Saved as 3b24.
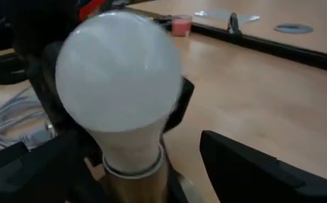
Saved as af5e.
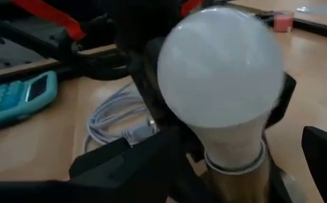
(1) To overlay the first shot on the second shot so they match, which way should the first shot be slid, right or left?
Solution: right
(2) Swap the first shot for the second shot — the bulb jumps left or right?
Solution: right
